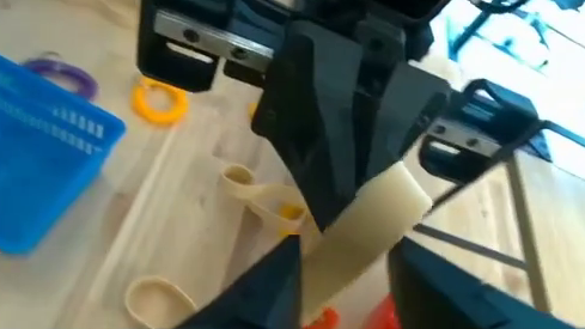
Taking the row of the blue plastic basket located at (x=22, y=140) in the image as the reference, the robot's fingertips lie below it.
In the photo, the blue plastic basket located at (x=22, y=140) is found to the left of the gripper.
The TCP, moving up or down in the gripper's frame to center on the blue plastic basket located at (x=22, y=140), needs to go 2 cm down.
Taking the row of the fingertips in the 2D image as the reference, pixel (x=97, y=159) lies above it.
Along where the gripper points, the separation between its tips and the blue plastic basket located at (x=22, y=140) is 20 cm.
